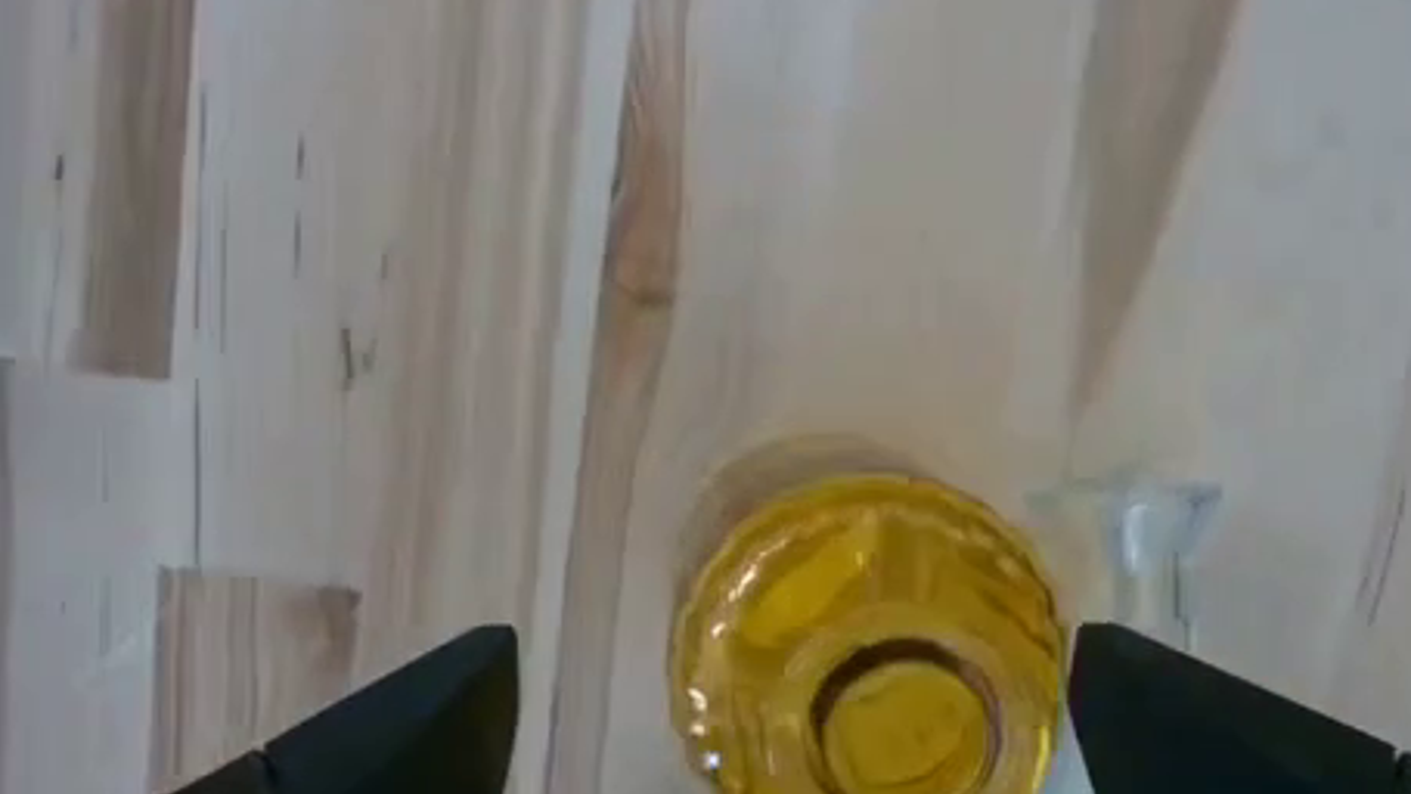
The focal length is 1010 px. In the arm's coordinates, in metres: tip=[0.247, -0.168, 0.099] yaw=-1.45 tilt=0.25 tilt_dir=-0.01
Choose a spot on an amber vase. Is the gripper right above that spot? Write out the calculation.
Amber vase: at (872, 677)
Going straight down, the gripper lands at: (784, 616)
Offset right in the image ≈ 0.011 m
Offset up in the image ≈ -0.007 m
Image right, in the arm's axes = (cos(yaw), sin(yaw)) = (cos(-1.45), sin(-1.45)) = (0.121, -0.993)
Image up, in the arm's axes = (-sin(yaw), cos(yaw)) = (0.993, 0.121)
Move = offset right × image right + offset up × image up = 0.011 × (0.121, -0.993) + (-0.007) × (0.993, 0.121) = (-0.006, -0.012) m
New position = tip + move = (0.247, -0.168) + (-0.006, -0.012) = (0.241, -0.180) m
Length of the move = √((-0.006)² + (-0.012)²) = 0.013 m
Lined up (within 0.02 m)? 0.013 < 0.02, so yes
